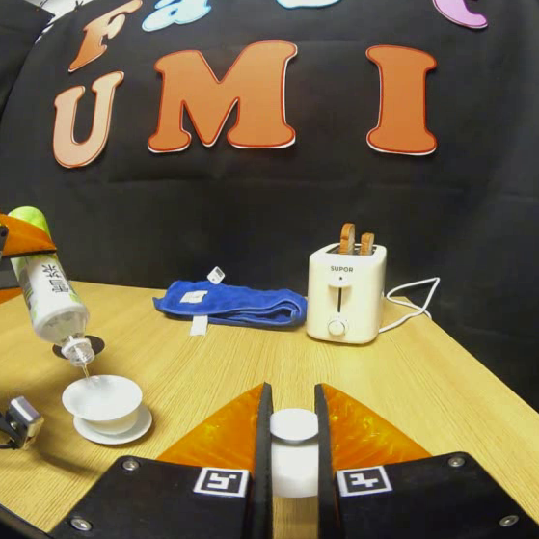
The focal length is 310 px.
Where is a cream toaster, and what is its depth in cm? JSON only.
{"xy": [346, 293], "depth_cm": 47.4}
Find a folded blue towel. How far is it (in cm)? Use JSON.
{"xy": [232, 303], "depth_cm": 63.0}
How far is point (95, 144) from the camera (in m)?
0.694
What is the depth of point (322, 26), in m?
0.552
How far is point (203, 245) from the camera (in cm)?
74.3
